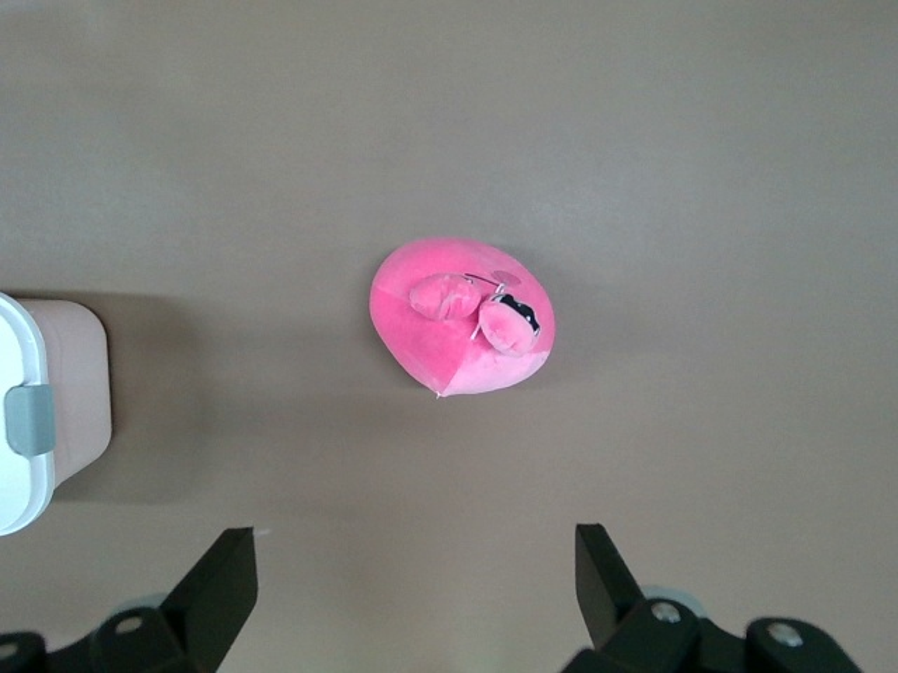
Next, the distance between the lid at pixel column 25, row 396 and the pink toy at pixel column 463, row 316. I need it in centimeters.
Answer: The lid at pixel column 25, row 396 and the pink toy at pixel column 463, row 316 are 41.0 centimeters apart.
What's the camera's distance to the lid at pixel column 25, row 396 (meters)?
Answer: In camera coordinates, the lid at pixel column 25, row 396 has a depth of 0.495 meters.
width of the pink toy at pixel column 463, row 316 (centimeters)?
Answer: Width-wise, the pink toy at pixel column 463, row 316 comes in at 17.3 centimeters.
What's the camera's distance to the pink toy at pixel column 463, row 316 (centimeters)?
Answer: Along the camera's viewing axis, the pink toy at pixel column 463, row 316 is 47.1 centimeters out.
